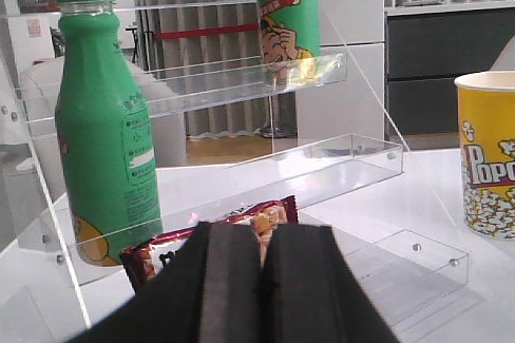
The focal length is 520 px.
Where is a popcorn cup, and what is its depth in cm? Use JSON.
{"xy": [507, 178], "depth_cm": 56.7}
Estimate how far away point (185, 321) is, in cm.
7.8
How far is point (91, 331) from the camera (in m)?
0.07
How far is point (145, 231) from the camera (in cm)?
38.0
